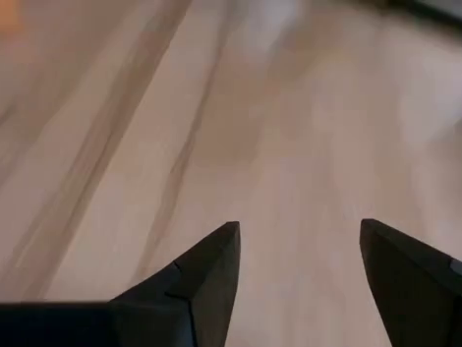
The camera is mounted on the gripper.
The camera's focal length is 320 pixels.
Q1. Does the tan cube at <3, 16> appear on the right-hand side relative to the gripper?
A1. no

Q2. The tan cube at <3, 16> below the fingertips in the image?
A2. no

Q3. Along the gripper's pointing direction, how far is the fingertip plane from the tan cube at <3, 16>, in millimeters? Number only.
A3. 172

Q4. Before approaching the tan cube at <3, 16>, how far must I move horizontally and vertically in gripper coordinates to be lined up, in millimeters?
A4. left by 211, up by 87

